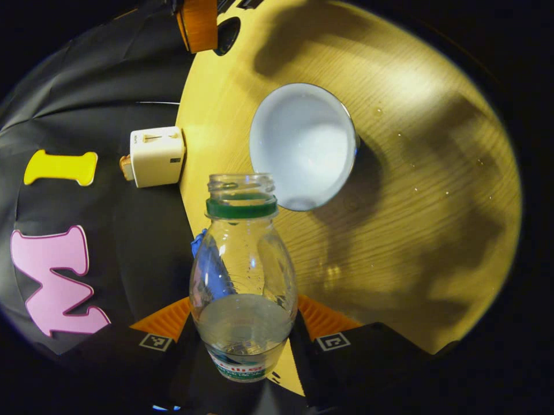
Q: am i right that pixel (234,152) is further from camera than the open teacup at (302,145)
(Y/N)
A: Y.
Q: Which is the more faraway one, pixel (139,247) or pixel (348,139)?
A: pixel (139,247)
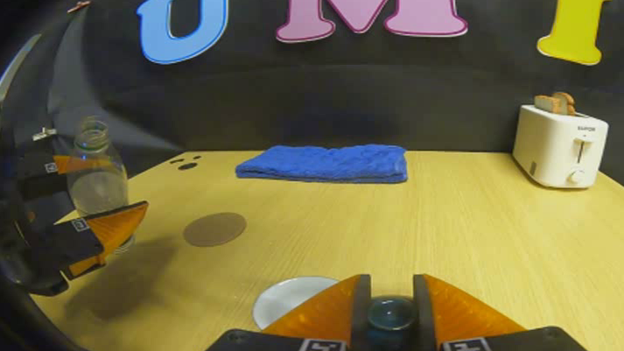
Q: am i right that the teacup at (392,319) is further from camera than the white toaster at (560,145)
(Y/N)
A: N.
Q: Which is the more faraway one, the folded blue towel at (323,164) or the round brown coaster at (214,229)?
A: folded blue towel
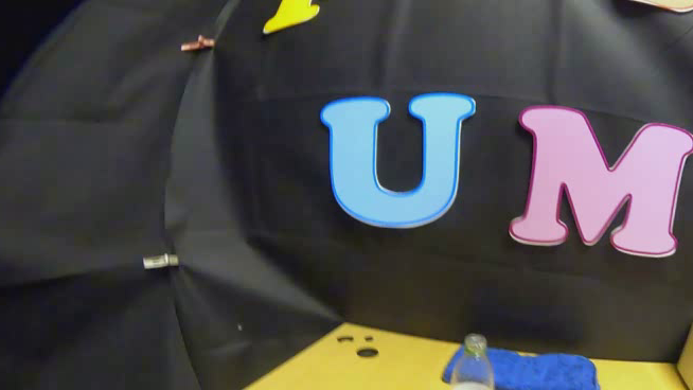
Q: am i right that pixel (264,288) is further from camera than pixel (575,210)
(Y/N)
A: Y.
